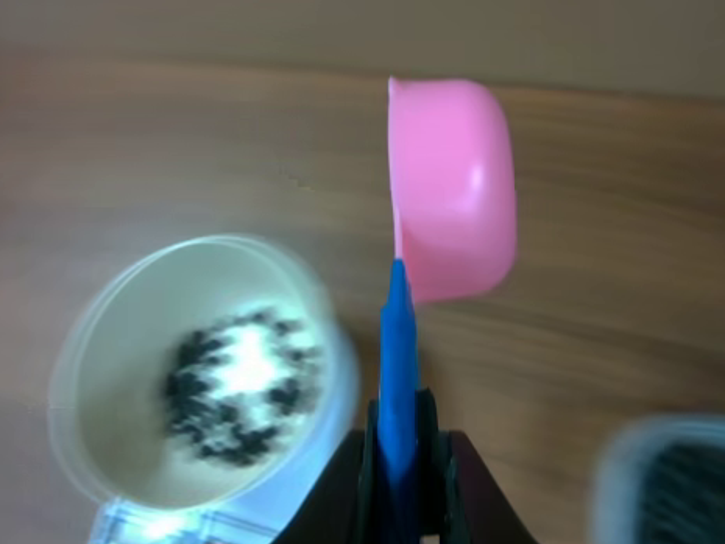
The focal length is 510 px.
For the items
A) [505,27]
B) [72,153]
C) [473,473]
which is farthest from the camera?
[72,153]

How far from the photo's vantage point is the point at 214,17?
514 millimetres

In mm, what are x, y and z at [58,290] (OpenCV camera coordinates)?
(-279, 17, 492)

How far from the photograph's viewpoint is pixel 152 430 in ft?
1.173

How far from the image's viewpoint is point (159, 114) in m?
0.558

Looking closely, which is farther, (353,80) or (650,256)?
(353,80)

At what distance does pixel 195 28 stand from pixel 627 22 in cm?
41.5

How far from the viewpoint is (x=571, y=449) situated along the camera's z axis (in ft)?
1.089

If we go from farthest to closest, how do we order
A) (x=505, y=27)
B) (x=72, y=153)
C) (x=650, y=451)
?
1. (x=72, y=153)
2. (x=505, y=27)
3. (x=650, y=451)

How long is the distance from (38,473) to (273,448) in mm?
217

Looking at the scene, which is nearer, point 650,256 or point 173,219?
point 650,256

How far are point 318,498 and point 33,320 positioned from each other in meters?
0.509

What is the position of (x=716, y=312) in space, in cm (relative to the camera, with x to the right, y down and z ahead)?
(25.6, 2.9, 34.1)

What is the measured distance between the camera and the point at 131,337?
364 mm

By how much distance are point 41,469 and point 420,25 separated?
483 mm

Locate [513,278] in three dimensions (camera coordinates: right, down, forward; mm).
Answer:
(120, 5, 389)

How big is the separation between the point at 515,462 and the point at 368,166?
0.279 metres

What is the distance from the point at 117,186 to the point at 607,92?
480mm

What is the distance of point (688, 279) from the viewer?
0.355 metres

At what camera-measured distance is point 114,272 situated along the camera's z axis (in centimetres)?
48.6

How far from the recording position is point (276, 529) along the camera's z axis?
13.32 inches

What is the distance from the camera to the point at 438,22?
1.424 feet

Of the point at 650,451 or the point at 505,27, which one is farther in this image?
the point at 505,27
